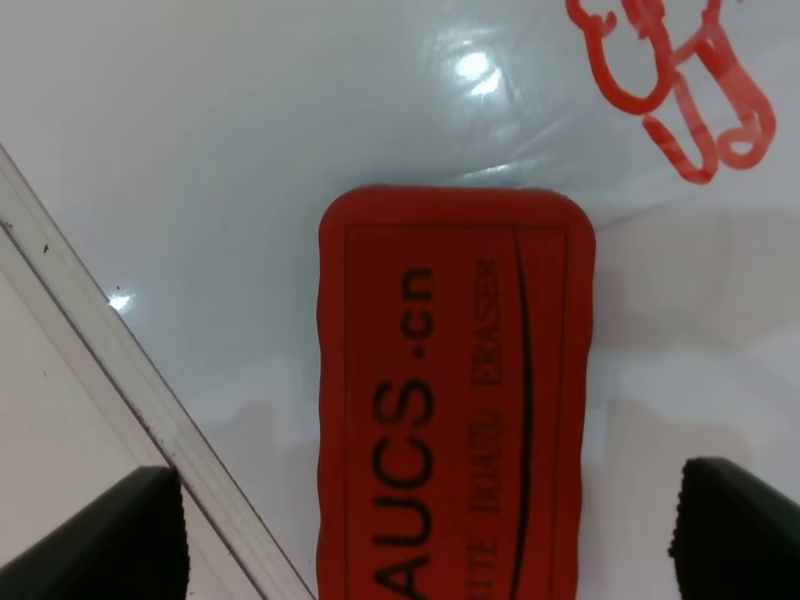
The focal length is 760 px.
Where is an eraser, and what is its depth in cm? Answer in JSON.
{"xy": [455, 389], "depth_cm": 15.9}
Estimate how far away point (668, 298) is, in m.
0.176
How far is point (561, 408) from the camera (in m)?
0.159
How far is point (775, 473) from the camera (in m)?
0.181
